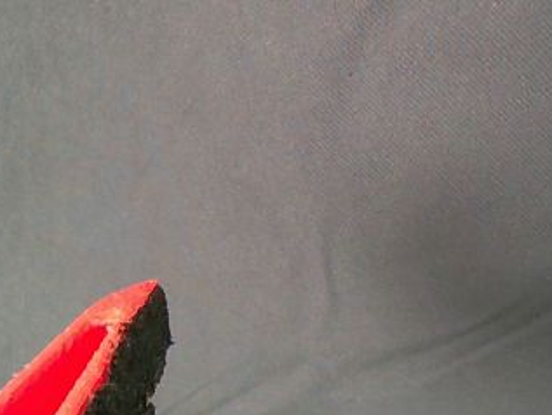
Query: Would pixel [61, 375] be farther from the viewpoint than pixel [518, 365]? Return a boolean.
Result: false
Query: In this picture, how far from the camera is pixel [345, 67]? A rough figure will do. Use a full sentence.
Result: From where the picture was taken, pixel [345, 67] is about 17 centimetres away.
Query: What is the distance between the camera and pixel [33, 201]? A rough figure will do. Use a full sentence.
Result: The image puts pixel [33, 201] at a depth of 21 centimetres.
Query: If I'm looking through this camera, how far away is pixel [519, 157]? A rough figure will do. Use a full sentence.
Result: Seen from the camera, pixel [519, 157] lies at a depth of 17 centimetres.
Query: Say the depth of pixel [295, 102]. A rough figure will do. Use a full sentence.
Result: The scene depth at pixel [295, 102] is 18 centimetres.
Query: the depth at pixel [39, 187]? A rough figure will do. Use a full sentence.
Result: The distance from the camera to pixel [39, 187] is 21 centimetres.
